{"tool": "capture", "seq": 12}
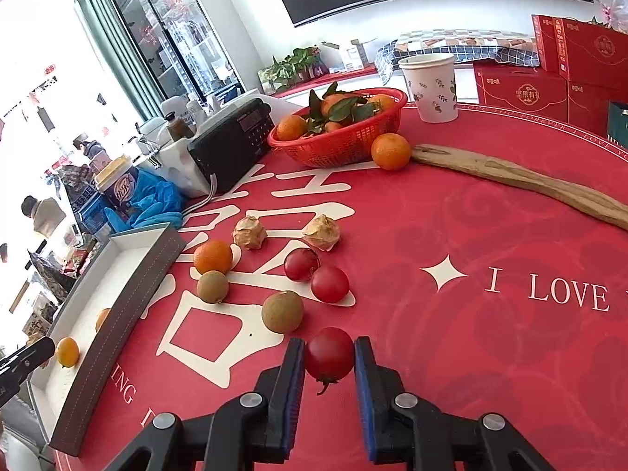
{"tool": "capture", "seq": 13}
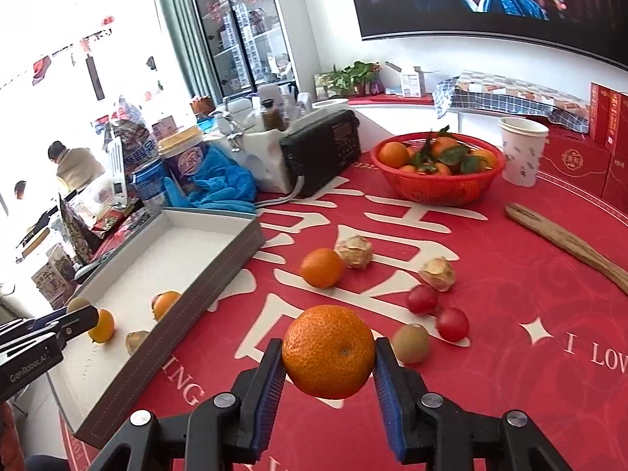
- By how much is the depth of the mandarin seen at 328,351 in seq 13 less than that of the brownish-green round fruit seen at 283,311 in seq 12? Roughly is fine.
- 65 mm
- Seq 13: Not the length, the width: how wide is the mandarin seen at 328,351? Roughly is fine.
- Approximately 35 mm
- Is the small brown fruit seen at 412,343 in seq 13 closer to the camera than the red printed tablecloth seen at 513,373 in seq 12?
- No
